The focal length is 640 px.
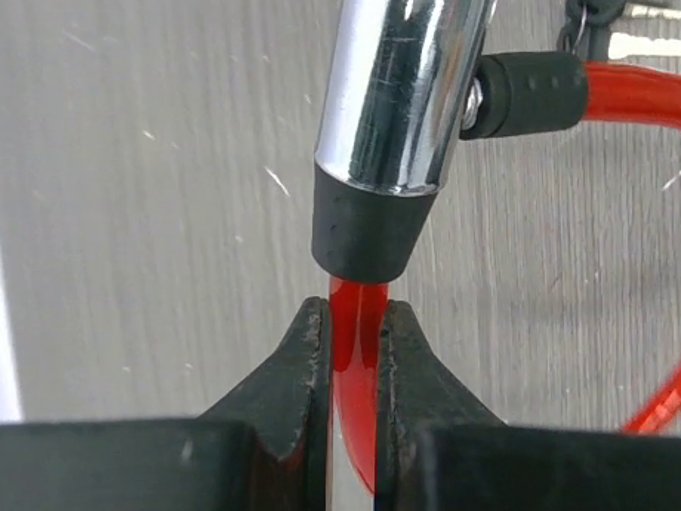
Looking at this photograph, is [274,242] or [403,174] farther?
[274,242]

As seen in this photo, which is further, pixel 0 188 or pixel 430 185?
pixel 0 188

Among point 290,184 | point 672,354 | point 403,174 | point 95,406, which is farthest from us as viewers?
point 95,406

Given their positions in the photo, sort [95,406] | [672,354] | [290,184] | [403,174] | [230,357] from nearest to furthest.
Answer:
1. [403,174]
2. [672,354]
3. [290,184]
4. [230,357]
5. [95,406]

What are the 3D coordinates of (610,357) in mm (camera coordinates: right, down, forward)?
(155, 58, 362)

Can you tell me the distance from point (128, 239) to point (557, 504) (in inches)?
20.92

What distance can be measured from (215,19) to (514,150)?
0.23 m

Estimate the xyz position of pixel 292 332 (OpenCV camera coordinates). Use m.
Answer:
(-0.009, 0.014, 0.120)

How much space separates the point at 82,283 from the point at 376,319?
0.49 metres

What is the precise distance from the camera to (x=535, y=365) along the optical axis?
0.38m

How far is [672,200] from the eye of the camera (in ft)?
1.09

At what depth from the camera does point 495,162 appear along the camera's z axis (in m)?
0.38

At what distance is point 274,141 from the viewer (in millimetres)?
445

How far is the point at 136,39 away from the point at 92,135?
0.301 feet

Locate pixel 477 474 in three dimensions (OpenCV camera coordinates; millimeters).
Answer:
(7, 11, 33)

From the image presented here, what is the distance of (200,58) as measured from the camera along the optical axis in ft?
1.52

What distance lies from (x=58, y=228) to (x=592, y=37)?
45.9 cm

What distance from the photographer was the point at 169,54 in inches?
18.71

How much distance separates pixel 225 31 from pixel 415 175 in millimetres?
381

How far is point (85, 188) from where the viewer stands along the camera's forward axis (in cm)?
54.3

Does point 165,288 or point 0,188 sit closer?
point 165,288

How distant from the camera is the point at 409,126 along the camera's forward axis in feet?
0.34

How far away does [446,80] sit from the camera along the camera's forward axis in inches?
3.96
